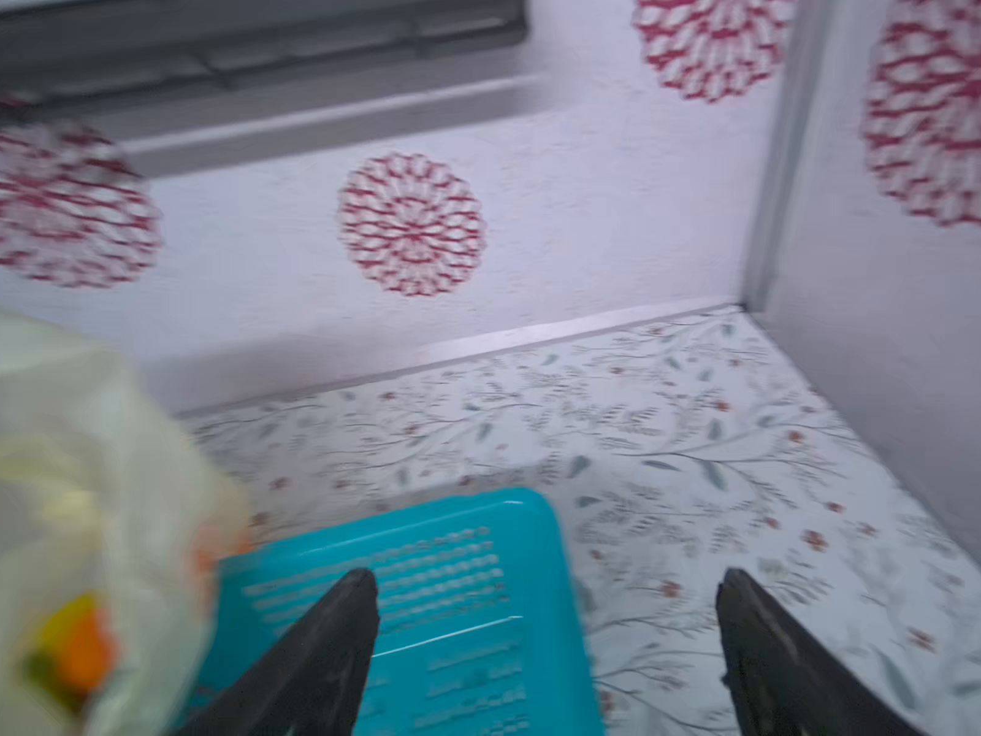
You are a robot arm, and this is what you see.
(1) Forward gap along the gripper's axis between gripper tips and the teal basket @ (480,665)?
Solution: About 11.4 centimeters, forward only.
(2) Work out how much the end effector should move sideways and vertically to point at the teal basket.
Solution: Approximately 4.7 centimeters to the left and 23.8 centimeters down.
